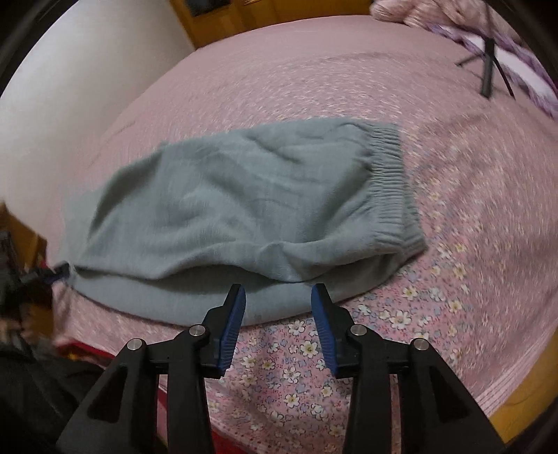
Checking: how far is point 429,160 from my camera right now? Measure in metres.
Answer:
0.16 metres, roughly.
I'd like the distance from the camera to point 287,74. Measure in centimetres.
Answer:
Close to 31 centimetres.
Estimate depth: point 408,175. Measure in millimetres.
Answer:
Around 158 millimetres.
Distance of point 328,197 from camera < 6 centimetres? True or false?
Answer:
false
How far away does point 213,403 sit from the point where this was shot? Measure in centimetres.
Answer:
It's roughly 12 centimetres from the lens.
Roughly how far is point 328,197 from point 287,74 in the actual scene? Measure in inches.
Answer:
~12 inches
